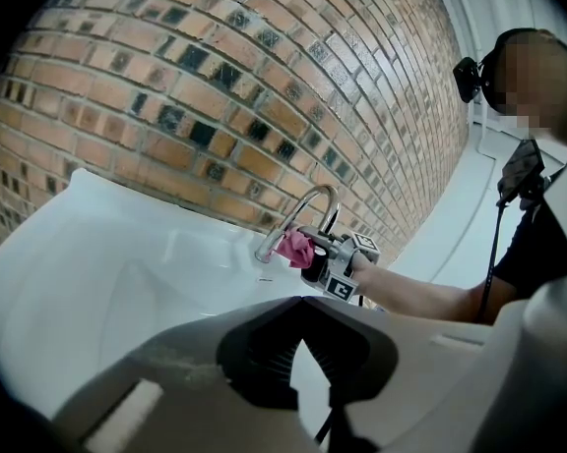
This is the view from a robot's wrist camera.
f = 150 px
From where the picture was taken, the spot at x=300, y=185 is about 404 millimetres away.
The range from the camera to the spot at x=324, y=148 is 363 millimetres.
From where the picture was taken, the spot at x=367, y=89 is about 289 millimetres away.
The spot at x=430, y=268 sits 911 millimetres from the camera.
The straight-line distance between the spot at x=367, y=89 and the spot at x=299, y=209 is 408 millimetres.
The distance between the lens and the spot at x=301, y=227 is 352 millimetres.
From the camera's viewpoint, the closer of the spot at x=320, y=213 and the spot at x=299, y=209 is the spot at x=299, y=209.
